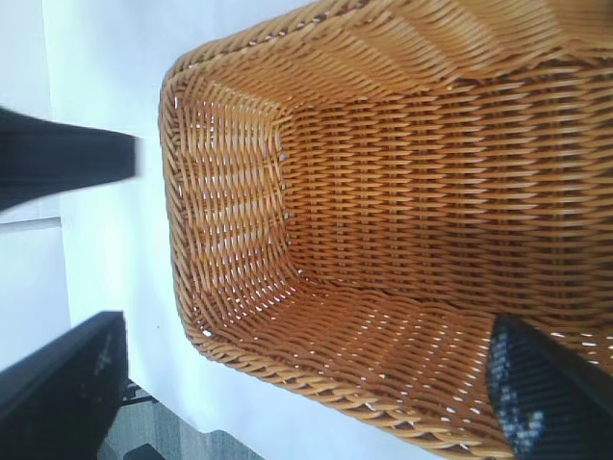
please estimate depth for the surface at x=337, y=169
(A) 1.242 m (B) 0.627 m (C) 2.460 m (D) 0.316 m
(D) 0.316 m

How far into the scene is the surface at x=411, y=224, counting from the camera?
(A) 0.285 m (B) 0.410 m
(A) 0.285 m

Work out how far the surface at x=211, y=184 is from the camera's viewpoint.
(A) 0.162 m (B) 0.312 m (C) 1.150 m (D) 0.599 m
(B) 0.312 m

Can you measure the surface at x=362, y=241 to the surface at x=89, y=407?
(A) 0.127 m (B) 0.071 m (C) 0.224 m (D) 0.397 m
(C) 0.224 m

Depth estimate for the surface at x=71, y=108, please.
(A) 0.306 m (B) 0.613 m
(B) 0.613 m

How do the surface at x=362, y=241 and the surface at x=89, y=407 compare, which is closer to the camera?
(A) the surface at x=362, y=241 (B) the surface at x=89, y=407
(B) the surface at x=89, y=407

